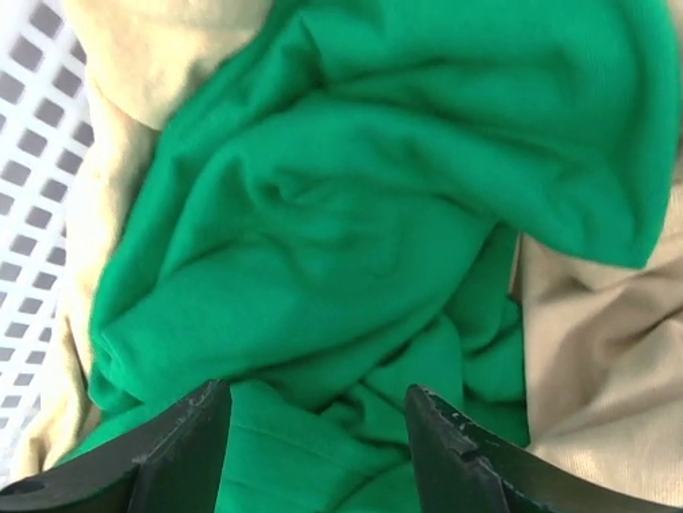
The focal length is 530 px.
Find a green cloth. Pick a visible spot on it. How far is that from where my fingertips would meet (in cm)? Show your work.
Where the fingertips would meet: pixel (317, 398), depth ≈ 14.9 cm
Green cloth: pixel (338, 196), depth ≈ 14.4 cm
Forward = object depth - fingertip depth = 14.4 - 14.9 = -0.5 cm
Right of the fingertips ≈ 0.6 cm
Down from the fingertips ≈ -5.6 cm
Total distance = √(forward² + right² + down²) = √((-0.5)² + 0.6² + (-5.6)²) = 5.7 cm
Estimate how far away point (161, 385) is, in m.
0.161
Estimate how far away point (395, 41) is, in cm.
12.0
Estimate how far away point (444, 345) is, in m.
0.161
